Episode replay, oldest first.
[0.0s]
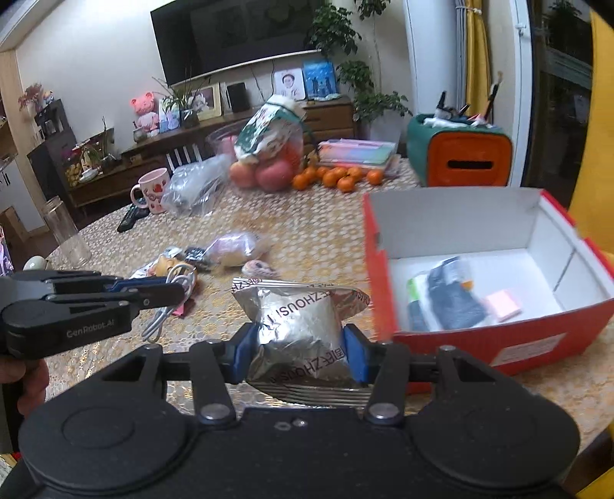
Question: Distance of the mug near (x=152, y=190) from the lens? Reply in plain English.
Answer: 62.5cm or so.

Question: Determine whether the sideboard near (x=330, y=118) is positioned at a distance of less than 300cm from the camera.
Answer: Yes.

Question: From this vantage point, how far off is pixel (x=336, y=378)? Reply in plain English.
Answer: Estimated at 12.8cm.

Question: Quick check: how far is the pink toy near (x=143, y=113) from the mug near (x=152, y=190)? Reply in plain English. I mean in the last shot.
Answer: 179.3cm or so.

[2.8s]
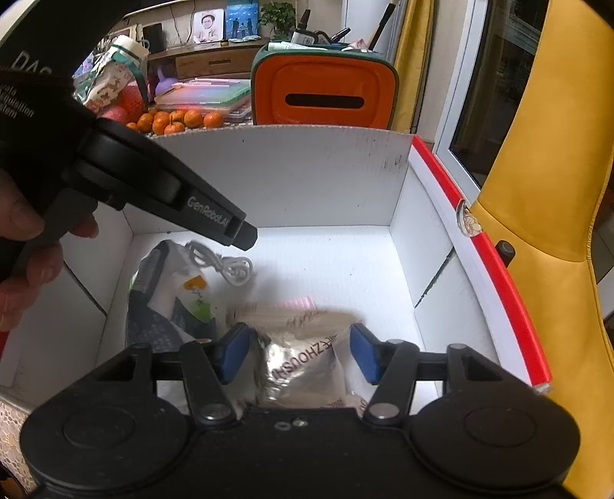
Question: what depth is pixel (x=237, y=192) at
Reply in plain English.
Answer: It's 24.7cm away.

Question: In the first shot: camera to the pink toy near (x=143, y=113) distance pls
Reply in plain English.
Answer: That's 181.3cm.

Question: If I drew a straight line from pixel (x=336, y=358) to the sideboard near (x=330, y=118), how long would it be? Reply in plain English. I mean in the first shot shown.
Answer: Approximately 168.0cm.

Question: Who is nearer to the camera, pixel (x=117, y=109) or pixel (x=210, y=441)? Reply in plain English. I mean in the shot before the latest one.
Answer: pixel (x=210, y=441)

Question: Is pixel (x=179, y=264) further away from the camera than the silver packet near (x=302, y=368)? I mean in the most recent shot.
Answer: Yes.

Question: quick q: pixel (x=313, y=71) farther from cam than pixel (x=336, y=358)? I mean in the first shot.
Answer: Yes.

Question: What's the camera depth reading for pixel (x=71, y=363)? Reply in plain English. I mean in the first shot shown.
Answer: I'd say 32.2cm.

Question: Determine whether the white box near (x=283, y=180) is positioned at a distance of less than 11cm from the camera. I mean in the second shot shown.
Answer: No.

